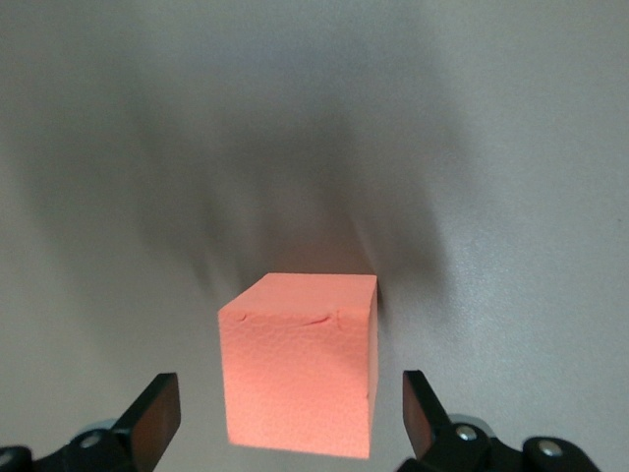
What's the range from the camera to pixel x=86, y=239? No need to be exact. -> 0.23 meters.
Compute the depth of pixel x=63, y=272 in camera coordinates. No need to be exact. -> 0.23 meters.
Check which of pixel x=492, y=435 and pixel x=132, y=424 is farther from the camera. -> Pixel x=492, y=435.
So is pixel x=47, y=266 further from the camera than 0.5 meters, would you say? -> No.
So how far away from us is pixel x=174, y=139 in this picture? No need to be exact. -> 0.21 meters.
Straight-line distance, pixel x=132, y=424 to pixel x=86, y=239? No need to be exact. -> 0.15 meters.
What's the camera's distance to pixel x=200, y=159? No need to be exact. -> 0.21 meters.
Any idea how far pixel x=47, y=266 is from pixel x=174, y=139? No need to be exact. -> 0.12 meters.
